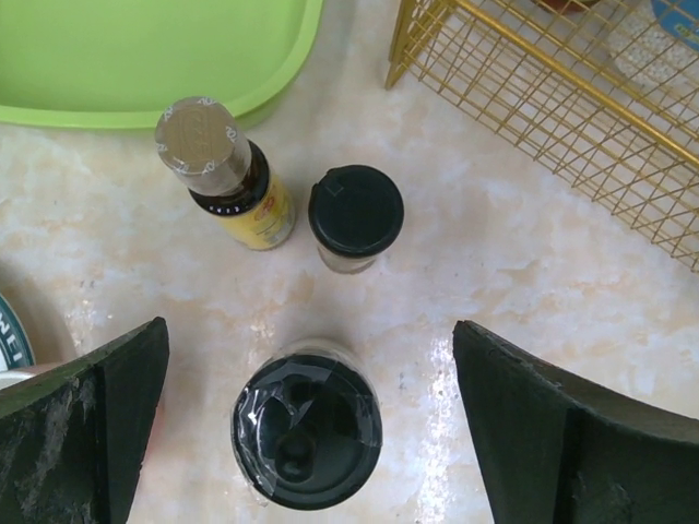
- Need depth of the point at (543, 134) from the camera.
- 31.8 centimetres
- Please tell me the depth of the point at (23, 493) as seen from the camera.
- 7.2 centimetres
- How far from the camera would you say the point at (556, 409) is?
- 8.8 centimetres
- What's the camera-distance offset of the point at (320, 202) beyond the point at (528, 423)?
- 10.4 centimetres
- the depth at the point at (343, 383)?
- 18.8 centimetres
